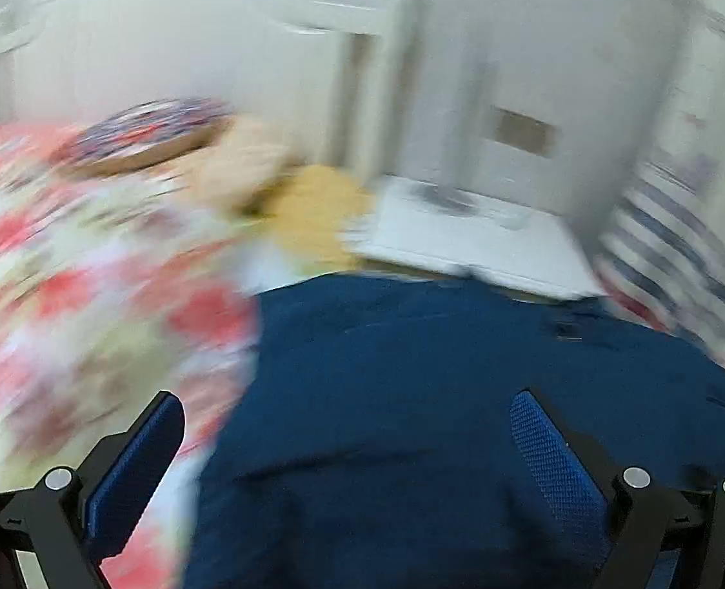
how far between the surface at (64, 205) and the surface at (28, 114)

1461 mm

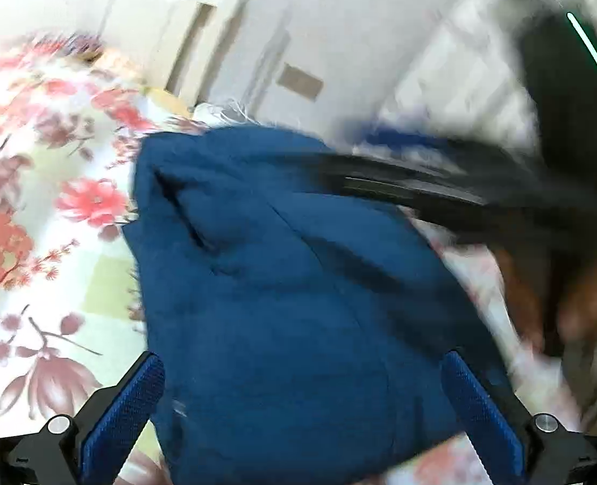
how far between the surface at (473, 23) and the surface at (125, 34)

1244 mm

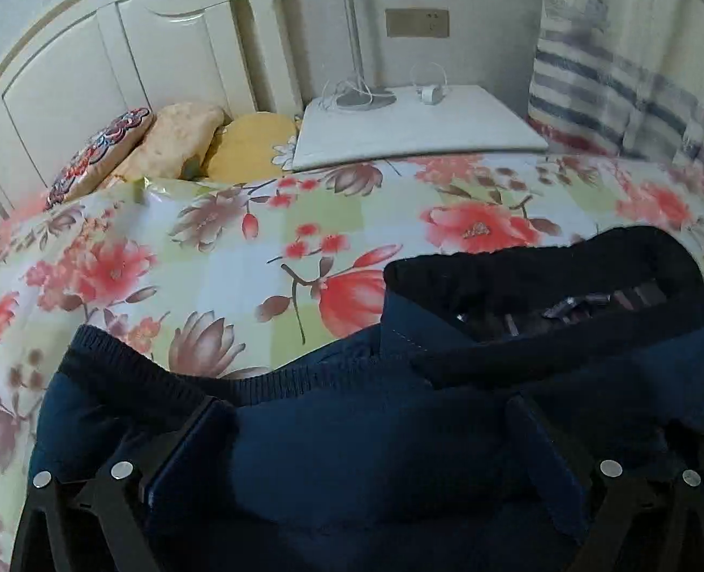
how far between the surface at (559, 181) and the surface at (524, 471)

259 mm

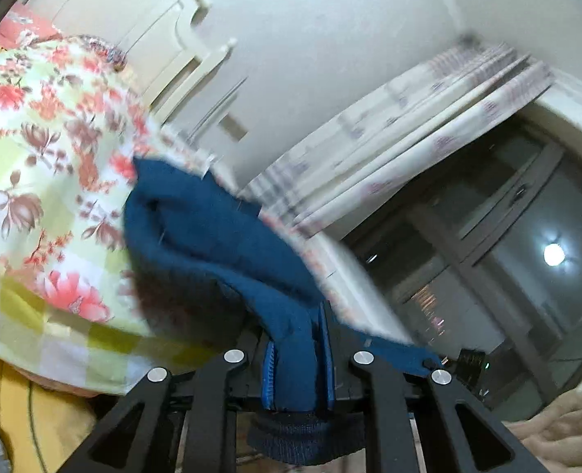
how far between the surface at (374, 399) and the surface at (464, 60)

1938 mm

